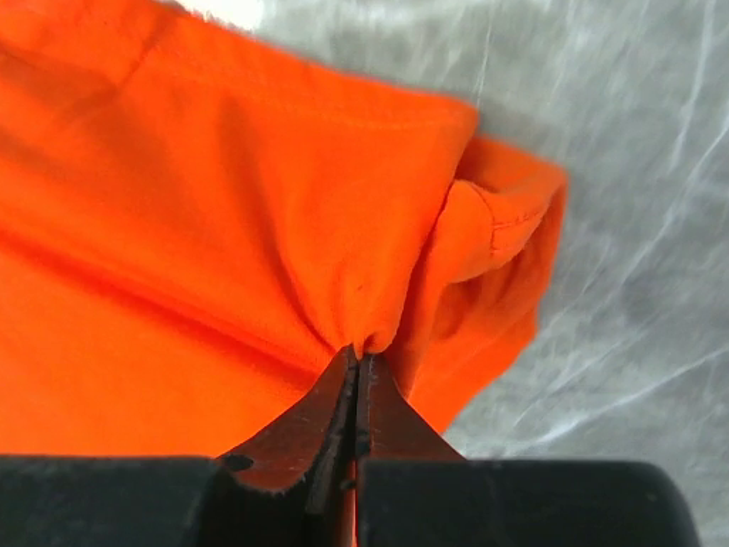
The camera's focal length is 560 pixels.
(1) Order point [367, 206] and point [97, 304] by distance to the camera: which is closest? Reply in plain English.
Solution: Checking point [367, 206] against point [97, 304], the one with less depth is point [367, 206].
(2) Say the depth of point [265, 95]. Reply in plain English.
Solution: From the viewpoint of this photo, point [265, 95] is 19.3 cm away.
(3) Work out how far point [728, 492] is from the camera's viewpoint. Reply in plain English.
Solution: The distance from the camera to point [728, 492] is 24.3 cm.
(4) For this image, determine the depth of point [382, 172]. Reply in plain English.
Solution: Measured from the camera, point [382, 172] is 18.8 cm away.
(5) Can you tell how far point [139, 6] is from the camera? Reply in plain English.
Solution: The photo places point [139, 6] at a depth of 18.6 cm.
(6) Tell me the distance from the viewpoint to point [675, 309]. Reply in plain English.
Solution: The camera's distance to point [675, 309] comes out to 21.5 cm.
(7) Now find how far point [728, 492] is from point [675, 309]. Reply in plain English.
Solution: The estimated distance from point [728, 492] to point [675, 309] is 9.9 cm.
(8) how far between point [367, 206] and point [97, 304]
Reply in plain English.
Solution: From point [367, 206] to point [97, 304] it is 11.3 cm.
